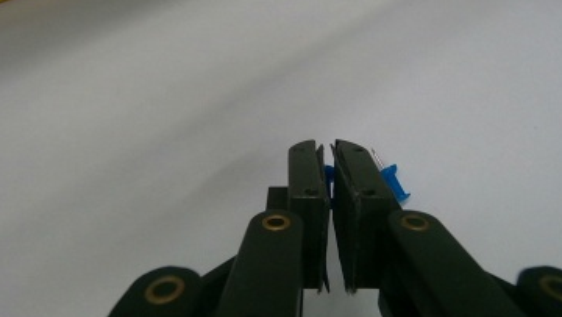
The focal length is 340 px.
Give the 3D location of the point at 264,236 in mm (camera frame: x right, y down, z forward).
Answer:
(-3, 16, 68)

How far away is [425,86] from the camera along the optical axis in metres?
0.149

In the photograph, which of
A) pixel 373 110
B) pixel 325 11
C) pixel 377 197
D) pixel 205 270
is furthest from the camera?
pixel 325 11

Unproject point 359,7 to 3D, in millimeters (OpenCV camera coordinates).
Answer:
(41, -79, 172)

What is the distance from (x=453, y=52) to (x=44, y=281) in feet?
0.623

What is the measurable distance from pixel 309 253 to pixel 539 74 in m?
0.149

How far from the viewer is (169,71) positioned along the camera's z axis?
15.3 centimetres

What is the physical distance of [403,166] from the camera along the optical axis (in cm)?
13.2

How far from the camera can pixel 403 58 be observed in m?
0.157

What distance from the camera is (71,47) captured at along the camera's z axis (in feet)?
0.522

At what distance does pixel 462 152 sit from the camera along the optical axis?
13.5cm

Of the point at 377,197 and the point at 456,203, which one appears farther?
the point at 456,203

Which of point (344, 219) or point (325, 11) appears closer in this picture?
point (344, 219)

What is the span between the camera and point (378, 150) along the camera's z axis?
135 mm

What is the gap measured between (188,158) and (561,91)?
6.56 inches

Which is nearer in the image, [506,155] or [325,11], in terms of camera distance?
[506,155]

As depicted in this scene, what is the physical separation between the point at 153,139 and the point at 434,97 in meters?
0.121

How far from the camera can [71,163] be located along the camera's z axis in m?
0.133

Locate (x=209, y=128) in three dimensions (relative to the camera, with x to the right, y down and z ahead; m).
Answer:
(-0.029, -0.012, 0.139)

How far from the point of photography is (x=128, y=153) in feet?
0.441

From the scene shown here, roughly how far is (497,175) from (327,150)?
0.225 ft

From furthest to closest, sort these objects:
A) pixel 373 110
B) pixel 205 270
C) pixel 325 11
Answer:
1. pixel 325 11
2. pixel 373 110
3. pixel 205 270

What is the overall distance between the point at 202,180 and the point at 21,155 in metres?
0.072
